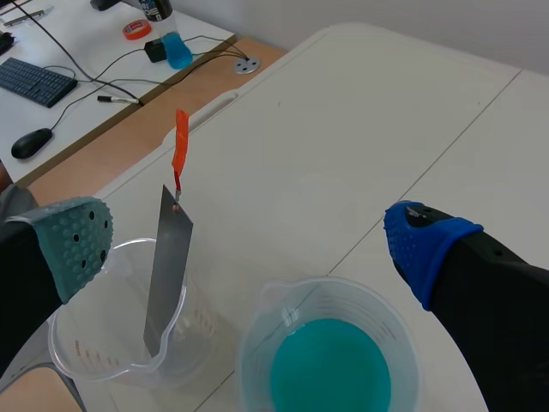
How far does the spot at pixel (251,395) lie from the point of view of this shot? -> The estimated depth of the spot at pixel (251,395) from the camera is 187 mm.
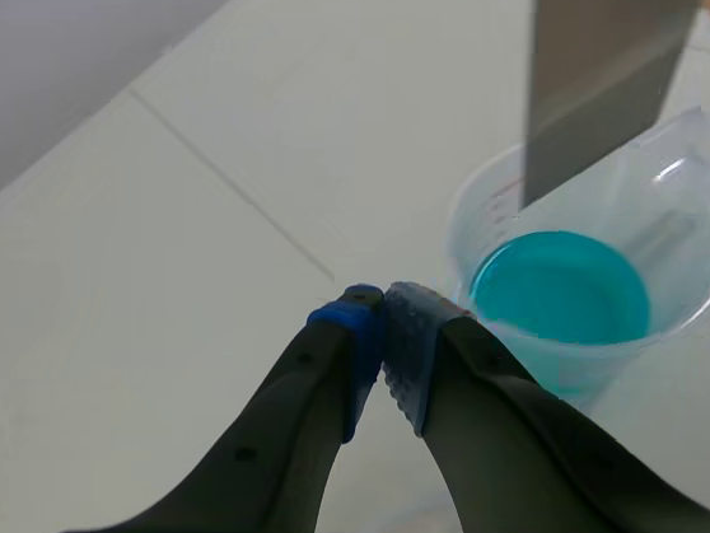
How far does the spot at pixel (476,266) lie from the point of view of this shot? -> The estimated depth of the spot at pixel (476,266) from the camera is 250 mm.
